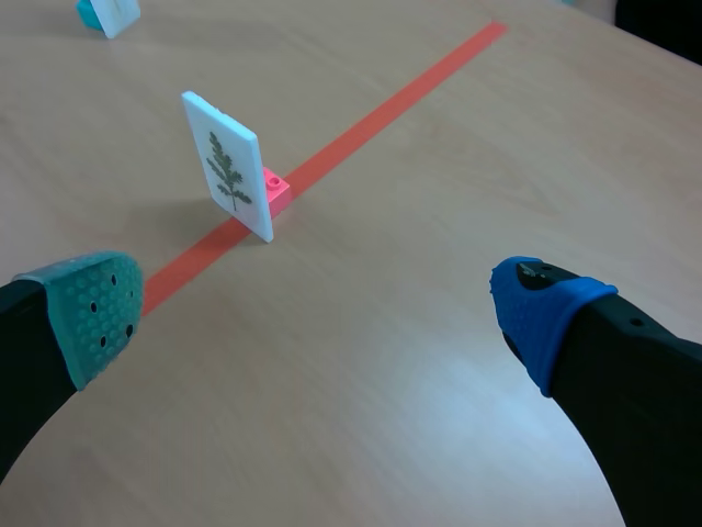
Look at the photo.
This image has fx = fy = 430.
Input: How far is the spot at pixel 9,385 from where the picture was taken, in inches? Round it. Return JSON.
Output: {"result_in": 3}
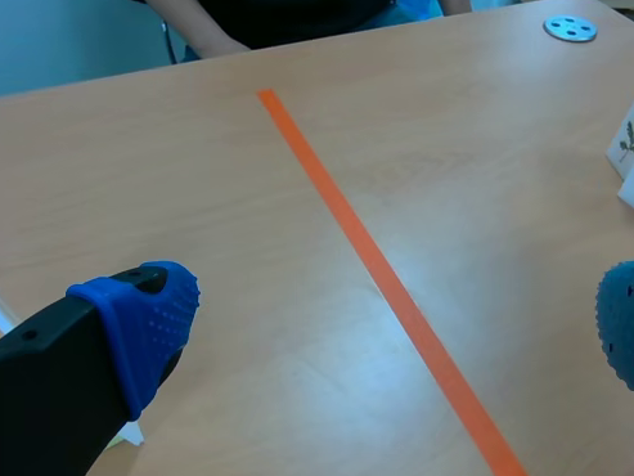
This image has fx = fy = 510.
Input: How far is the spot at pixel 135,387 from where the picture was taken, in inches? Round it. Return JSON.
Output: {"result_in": 4}
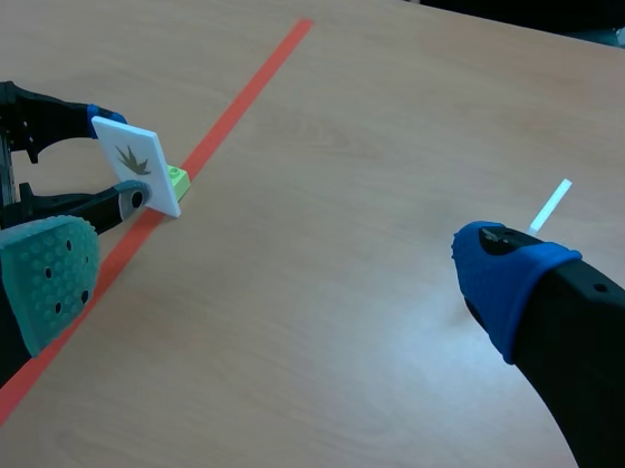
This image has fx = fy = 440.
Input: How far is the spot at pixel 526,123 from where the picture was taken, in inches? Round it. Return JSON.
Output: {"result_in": 18}
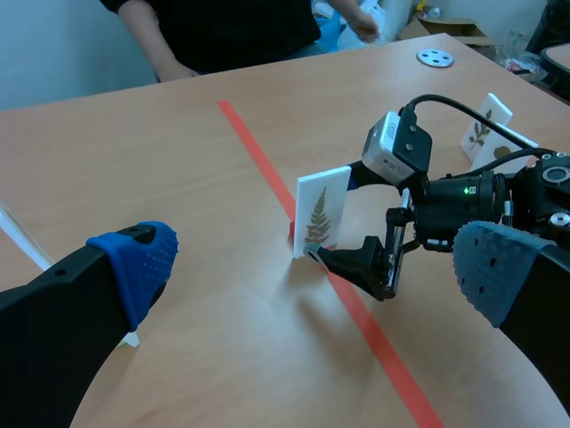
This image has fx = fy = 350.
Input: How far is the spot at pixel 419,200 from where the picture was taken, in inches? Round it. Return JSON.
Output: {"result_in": 11}
